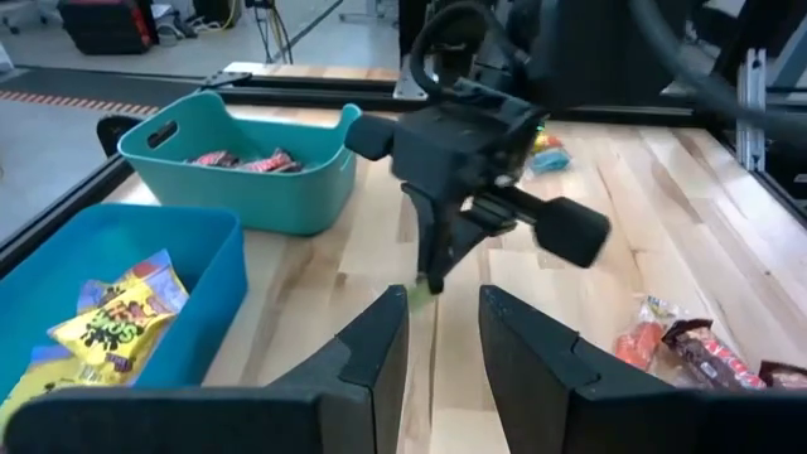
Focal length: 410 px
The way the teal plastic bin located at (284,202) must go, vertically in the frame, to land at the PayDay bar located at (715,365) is down.
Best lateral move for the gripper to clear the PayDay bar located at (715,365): left.
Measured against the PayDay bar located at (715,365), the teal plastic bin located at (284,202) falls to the left in the image.
